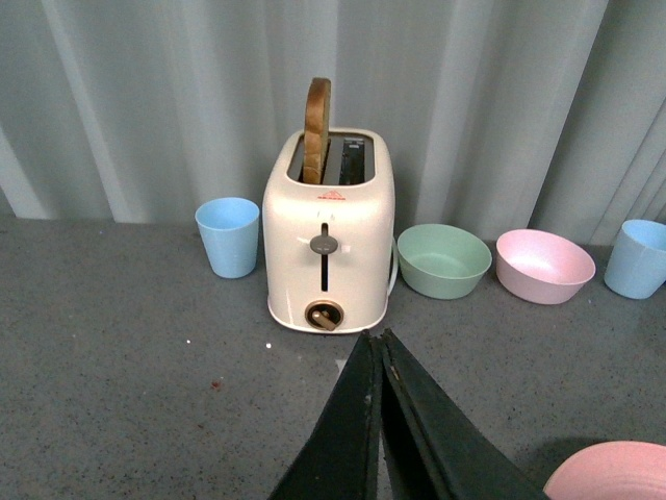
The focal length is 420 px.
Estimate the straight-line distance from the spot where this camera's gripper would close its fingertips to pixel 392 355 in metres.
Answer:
0.016

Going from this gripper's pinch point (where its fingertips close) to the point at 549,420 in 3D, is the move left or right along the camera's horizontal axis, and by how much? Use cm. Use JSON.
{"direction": "right", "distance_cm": 19.3}

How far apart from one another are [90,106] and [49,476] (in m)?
0.424

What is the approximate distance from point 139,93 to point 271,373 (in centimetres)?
40.6

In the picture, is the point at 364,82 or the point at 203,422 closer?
the point at 203,422

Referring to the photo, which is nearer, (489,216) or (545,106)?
(545,106)

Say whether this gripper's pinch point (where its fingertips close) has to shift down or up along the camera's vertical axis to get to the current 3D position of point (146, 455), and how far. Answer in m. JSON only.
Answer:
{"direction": "down", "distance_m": 0.144}

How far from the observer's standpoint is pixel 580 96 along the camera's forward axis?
0.529 metres

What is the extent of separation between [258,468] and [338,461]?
317mm

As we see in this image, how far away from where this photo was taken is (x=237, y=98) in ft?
1.750

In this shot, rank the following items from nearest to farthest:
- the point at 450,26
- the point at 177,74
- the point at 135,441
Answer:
the point at 135,441, the point at 450,26, the point at 177,74

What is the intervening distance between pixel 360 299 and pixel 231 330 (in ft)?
0.506

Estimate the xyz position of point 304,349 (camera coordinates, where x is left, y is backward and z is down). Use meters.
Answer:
(0.030, -0.445, 0.100)

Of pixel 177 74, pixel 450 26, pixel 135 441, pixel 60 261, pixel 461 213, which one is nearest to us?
pixel 135 441

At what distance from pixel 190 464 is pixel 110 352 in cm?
16.5

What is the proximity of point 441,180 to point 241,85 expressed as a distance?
0.299 metres

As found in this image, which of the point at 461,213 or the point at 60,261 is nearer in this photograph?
the point at 60,261

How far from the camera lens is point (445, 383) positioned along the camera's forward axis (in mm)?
414

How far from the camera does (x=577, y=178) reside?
570 mm

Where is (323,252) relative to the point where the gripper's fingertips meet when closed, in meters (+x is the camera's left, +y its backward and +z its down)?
(0.017, -0.250, -0.024)

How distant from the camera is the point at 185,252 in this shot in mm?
588

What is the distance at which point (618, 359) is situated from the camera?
17.60 inches

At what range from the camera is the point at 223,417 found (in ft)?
1.227

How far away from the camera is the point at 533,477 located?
33.8 centimetres

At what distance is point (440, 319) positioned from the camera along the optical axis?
0.490m

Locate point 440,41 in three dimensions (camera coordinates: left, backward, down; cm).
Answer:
(-12.6, -48.1, -25.1)

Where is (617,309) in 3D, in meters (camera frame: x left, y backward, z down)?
(-0.356, -0.514, 0.067)
